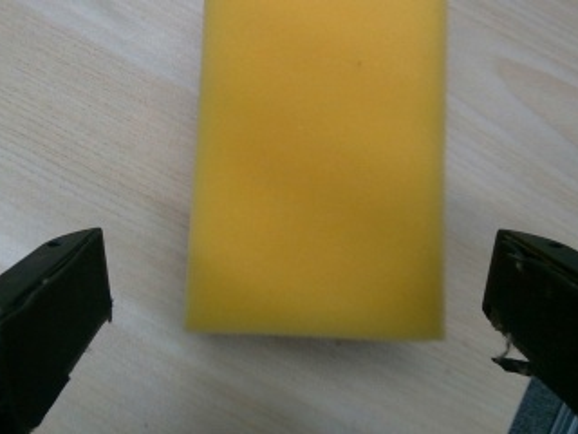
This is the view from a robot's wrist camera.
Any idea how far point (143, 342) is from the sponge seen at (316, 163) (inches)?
3.3 inches
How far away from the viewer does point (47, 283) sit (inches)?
2.6 inches
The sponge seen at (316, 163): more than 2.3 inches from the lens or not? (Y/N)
Y
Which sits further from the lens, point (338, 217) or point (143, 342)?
Point (143, 342)
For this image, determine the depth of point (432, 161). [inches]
4.5 inches
